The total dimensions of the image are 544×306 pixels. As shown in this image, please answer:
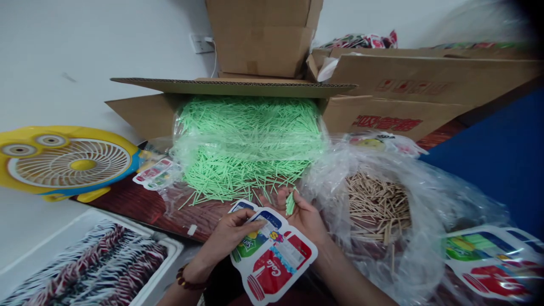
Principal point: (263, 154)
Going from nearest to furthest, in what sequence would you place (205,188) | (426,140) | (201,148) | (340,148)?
1. (340,148)
2. (205,188)
3. (201,148)
4. (426,140)

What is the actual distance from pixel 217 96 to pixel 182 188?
0.453m

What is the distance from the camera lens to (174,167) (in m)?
0.483

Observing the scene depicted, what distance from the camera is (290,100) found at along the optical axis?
1.635ft

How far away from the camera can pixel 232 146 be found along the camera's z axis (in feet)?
1.562

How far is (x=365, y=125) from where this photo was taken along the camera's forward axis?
575mm

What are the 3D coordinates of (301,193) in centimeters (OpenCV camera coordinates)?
(11.8, 16.1, 41.1)

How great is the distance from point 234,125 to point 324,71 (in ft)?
1.285

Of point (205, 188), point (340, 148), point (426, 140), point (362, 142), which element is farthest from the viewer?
point (426, 140)

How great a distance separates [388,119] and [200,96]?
74.9 cm

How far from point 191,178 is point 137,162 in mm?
212

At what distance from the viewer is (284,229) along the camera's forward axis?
24.4 cm

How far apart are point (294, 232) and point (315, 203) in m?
0.183

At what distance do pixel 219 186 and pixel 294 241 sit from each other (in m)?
0.302

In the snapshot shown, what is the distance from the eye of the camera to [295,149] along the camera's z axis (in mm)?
434

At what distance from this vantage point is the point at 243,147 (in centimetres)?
46.8

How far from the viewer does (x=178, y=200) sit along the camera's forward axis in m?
0.420

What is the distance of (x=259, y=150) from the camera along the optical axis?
0.435 metres

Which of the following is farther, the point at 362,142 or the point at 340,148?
the point at 362,142

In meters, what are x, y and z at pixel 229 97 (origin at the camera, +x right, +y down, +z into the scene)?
(-0.133, -0.292, 0.522)

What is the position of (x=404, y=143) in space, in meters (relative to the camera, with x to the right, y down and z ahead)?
(0.549, -0.055, 0.518)

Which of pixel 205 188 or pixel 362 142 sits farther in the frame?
pixel 362 142

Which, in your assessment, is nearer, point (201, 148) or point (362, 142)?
point (201, 148)
